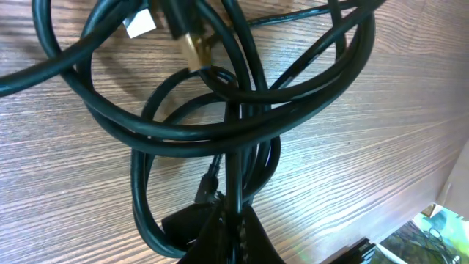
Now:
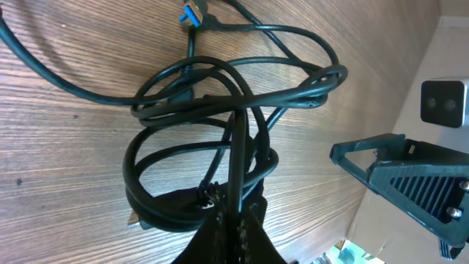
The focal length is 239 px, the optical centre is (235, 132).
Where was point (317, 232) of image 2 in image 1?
[394, 201]
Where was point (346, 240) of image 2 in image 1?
[437, 204]
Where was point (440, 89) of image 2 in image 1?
out of view
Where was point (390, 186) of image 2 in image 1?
out of view
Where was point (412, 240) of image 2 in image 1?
out of view
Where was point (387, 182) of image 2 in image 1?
out of view
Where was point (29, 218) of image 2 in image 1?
out of view
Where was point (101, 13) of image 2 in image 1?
out of view
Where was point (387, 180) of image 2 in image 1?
out of view
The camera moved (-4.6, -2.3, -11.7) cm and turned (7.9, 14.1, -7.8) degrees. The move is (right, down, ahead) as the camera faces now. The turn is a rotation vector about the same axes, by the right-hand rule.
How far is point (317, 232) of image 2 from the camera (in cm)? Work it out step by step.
In image 1: (394, 201)
Lens distortion: small
Without the rotation = (394, 201) rotated by (-7.9, -14.1, 7.8) degrees = (314, 244)
Disparity in y = 244 − 232 = 12 px
Pixels from centre = 244 − 132 = 112 px
Depth = (focal length × move down − pixels from centre × move ahead) / disparity = (239 × (-2.3) − 112 × (-11.7)) / 12 = (-549.7 − (-1310.4)) / 12 = 760.7 / 12 = 63.4 cm
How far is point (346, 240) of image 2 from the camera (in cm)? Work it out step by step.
In image 1: (437, 204)
Lens distortion: small
Without the rotation = (437, 204) rotated by (-7.9, -14.1, 7.8) degrees = (348, 249)
Disparity in y = 249 − 240 = 9 px, too small to triangulate
Estimated depth ≈ 87.4 cm
